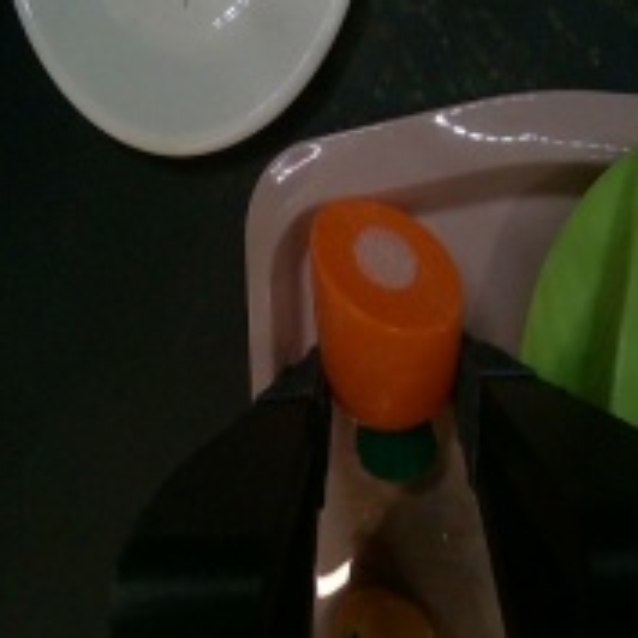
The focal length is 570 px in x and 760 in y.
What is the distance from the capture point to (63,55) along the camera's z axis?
0.501 ft

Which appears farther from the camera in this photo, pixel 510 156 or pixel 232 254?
pixel 232 254

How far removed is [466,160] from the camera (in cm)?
13.3

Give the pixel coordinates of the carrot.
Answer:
[383, 322]

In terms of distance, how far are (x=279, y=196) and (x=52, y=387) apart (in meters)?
0.085

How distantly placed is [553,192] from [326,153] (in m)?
0.057

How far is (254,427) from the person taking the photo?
0.103 m

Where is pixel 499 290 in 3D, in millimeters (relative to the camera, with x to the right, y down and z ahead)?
(46, -5, 141)

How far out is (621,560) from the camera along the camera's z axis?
0.068 m

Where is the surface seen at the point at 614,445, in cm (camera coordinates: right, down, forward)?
(4.6, 1.5, 8.4)

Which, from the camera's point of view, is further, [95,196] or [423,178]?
[95,196]

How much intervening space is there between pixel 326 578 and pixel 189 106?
104mm

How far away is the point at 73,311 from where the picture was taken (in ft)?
0.563

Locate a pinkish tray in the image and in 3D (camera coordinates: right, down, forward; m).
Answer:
(300, 221), at (-0.004, -0.019, 0.146)

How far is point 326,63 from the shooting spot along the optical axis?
14.7 centimetres

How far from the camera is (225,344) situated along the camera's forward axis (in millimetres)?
162

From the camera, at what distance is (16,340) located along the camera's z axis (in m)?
0.177

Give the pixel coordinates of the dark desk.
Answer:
(12, 351)

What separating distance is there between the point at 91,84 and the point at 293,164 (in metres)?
0.056
